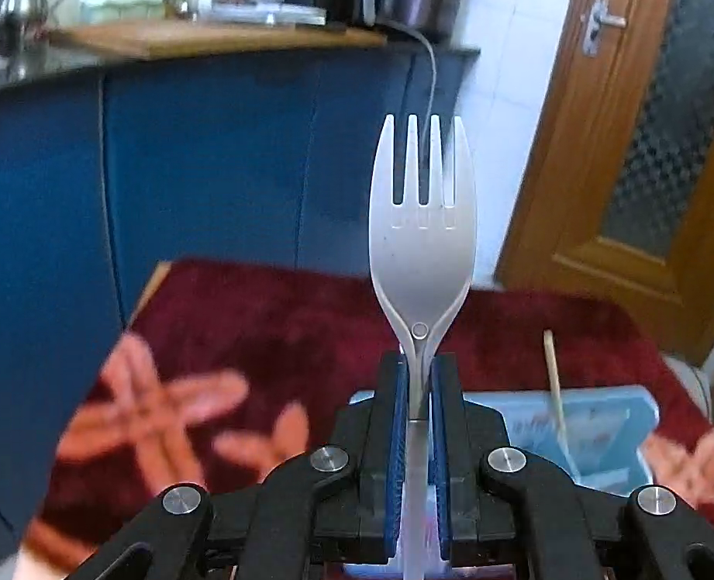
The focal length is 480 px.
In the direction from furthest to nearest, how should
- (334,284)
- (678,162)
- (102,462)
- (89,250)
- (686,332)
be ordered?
1. (686,332)
2. (678,162)
3. (89,250)
4. (334,284)
5. (102,462)

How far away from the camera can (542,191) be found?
4.581ft

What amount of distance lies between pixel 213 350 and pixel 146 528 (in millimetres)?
351

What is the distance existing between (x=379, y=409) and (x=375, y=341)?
1.156ft

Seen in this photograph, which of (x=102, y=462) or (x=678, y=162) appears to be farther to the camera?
(x=678, y=162)

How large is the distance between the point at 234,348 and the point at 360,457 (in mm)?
343

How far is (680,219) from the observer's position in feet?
4.029

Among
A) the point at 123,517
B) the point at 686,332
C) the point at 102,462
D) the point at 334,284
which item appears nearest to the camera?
the point at 123,517

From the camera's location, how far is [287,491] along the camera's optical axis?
0.077 meters

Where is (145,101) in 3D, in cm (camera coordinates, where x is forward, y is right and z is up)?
(59.2, -30.7, 25.3)

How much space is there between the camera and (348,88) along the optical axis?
98.1 cm

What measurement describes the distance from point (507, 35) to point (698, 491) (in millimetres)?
1424

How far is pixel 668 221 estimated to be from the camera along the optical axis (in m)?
1.250

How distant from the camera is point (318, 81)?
886 mm

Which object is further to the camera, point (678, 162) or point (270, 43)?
point (678, 162)

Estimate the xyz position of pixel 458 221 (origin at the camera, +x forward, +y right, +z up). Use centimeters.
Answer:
(11.1, 2.4, 1.6)

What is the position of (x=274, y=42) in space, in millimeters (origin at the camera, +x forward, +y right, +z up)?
(682, -142, 387)

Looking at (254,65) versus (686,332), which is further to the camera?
(686,332)

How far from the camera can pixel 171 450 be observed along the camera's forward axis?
0.314 metres

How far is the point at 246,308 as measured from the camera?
1.503ft

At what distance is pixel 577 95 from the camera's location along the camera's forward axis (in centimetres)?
120.3

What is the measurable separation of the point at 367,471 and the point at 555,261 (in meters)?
1.539

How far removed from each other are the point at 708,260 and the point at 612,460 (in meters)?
1.331
